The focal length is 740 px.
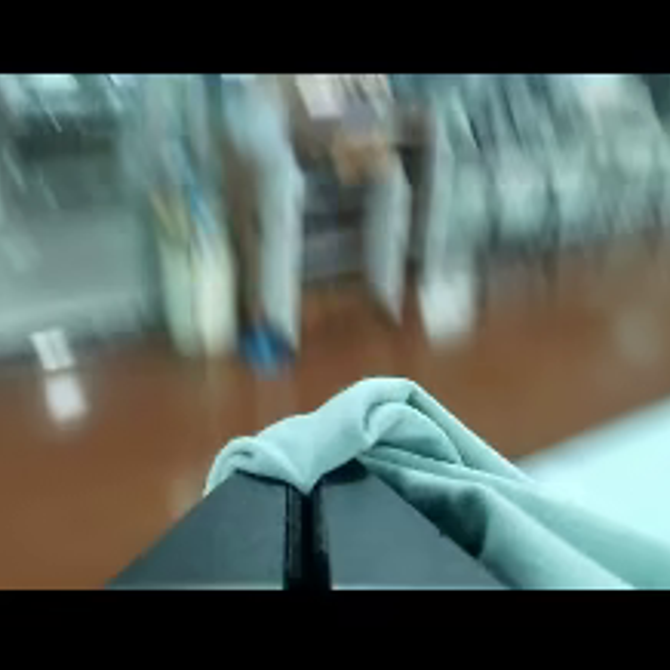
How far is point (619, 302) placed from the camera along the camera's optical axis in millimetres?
1614

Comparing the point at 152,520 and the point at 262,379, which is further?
the point at 262,379

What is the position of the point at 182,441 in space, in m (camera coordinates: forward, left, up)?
(1.139, 0.236, -0.165)

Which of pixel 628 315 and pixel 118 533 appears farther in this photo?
pixel 628 315

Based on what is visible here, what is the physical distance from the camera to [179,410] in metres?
1.215

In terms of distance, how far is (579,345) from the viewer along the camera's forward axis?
143.6 centimetres

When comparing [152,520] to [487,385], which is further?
[487,385]

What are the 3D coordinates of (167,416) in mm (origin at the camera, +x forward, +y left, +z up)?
(1200, 274, -133)

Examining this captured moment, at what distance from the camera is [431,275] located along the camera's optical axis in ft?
5.747

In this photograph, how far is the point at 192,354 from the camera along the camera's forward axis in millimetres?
1386

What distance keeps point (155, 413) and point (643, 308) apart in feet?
3.413

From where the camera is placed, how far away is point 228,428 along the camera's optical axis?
46.02 inches

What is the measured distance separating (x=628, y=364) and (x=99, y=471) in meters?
0.946

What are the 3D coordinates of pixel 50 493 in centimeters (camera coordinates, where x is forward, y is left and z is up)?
(102.1, 39.8, -22.2)

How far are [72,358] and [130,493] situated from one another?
437mm

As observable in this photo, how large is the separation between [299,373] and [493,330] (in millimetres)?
421

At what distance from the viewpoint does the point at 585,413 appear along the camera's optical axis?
1222 millimetres

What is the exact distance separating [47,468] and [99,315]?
0.501 metres

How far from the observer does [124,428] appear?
3.822 feet

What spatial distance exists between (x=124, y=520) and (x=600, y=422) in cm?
75.0

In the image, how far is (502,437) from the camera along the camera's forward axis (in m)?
1.154
